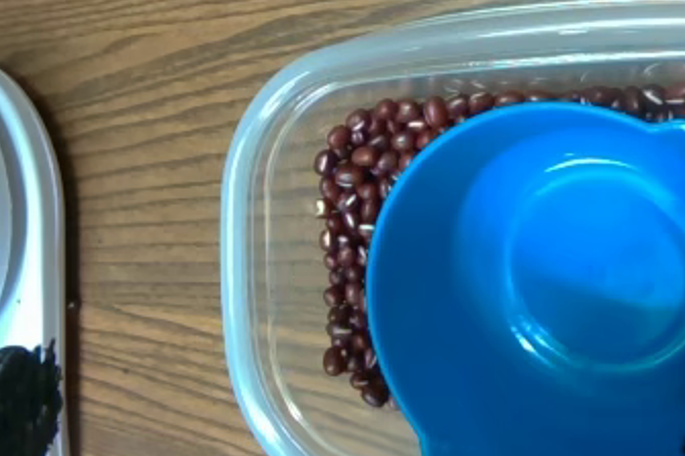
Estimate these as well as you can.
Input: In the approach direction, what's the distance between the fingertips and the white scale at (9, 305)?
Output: Around 161 millimetres.
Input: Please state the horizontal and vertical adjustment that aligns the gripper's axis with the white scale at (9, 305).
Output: 168 millimetres left, then 115 millimetres down.
